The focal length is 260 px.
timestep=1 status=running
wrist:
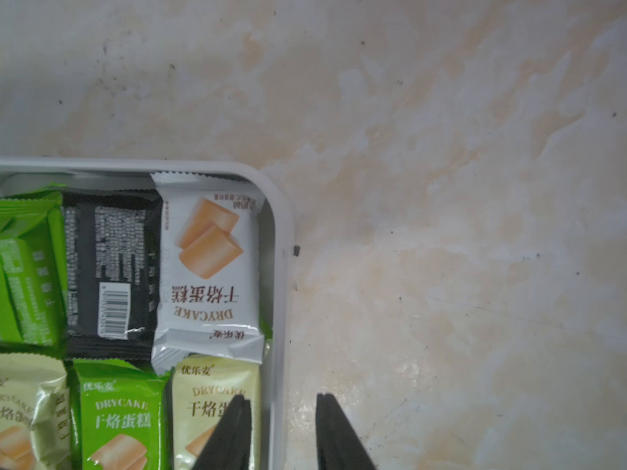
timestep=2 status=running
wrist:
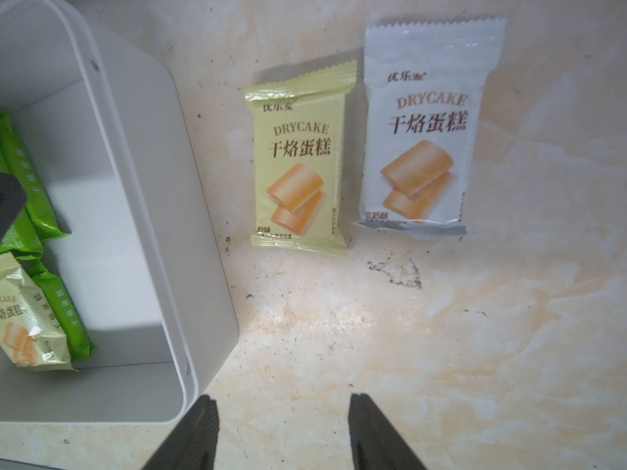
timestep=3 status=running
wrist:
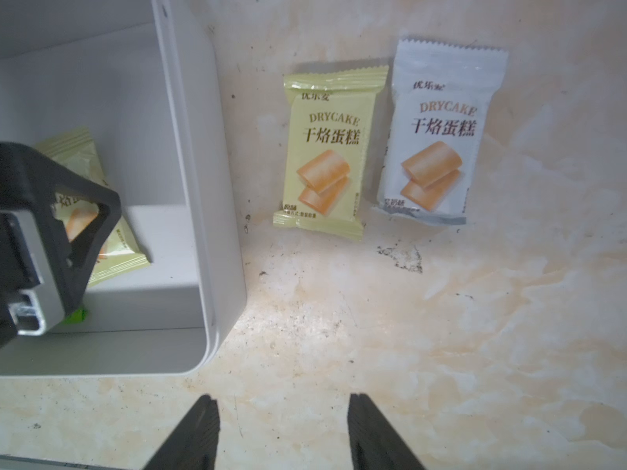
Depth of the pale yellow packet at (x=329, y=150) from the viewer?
Close to 0.149m.
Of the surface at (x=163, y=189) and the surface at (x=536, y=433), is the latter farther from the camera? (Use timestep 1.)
yes
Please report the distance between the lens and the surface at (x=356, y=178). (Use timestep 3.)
0.151m.
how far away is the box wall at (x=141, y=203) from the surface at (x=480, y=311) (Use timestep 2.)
Around 0.173m, point to point.
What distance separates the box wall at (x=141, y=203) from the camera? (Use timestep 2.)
Depth: 0.103m.
